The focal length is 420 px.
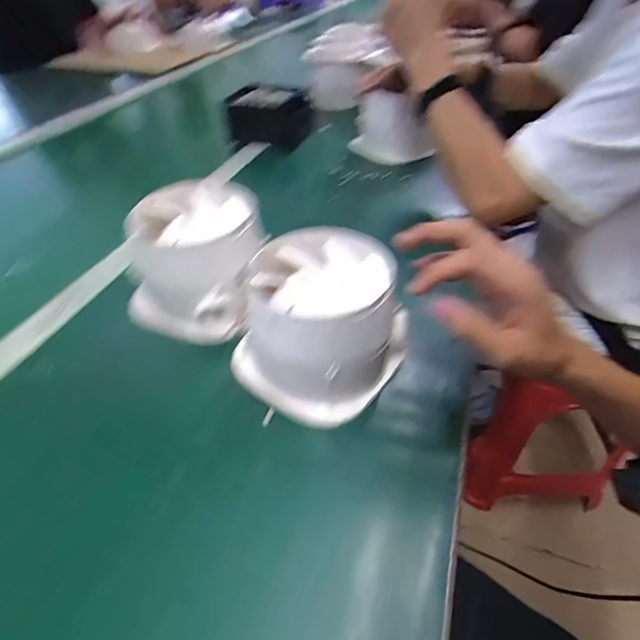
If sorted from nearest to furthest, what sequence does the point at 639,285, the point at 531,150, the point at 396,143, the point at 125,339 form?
the point at 125,339, the point at 531,150, the point at 639,285, the point at 396,143

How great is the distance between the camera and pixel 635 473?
329 mm

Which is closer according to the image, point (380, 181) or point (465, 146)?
point (465, 146)

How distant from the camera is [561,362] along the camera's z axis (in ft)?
0.97

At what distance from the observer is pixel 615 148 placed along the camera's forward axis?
0.43 metres

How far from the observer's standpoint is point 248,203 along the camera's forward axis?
0.43m

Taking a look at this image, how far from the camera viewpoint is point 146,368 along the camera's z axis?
0.41 meters

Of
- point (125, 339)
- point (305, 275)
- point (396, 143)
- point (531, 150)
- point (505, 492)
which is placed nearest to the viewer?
point (305, 275)

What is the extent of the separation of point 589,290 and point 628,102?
0.895 feet

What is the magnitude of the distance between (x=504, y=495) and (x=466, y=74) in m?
0.87

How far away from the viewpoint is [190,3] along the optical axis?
1.83 meters

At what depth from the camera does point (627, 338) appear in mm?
649

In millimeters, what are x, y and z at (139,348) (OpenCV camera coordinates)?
(-179, 28, 414)

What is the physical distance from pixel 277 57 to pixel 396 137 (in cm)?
107.5

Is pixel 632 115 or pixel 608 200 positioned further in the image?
pixel 608 200

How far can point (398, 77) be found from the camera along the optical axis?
60.0 centimetres

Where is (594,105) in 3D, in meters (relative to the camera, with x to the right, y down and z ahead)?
(0.282, -0.220, 0.429)

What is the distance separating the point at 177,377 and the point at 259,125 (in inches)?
19.62

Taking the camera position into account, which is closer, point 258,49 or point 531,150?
point 531,150

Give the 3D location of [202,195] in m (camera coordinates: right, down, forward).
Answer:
(-0.120, -0.126, 0.425)

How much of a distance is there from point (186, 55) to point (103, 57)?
295 mm

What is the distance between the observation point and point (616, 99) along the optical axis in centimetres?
41.9

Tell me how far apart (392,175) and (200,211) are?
1.097ft
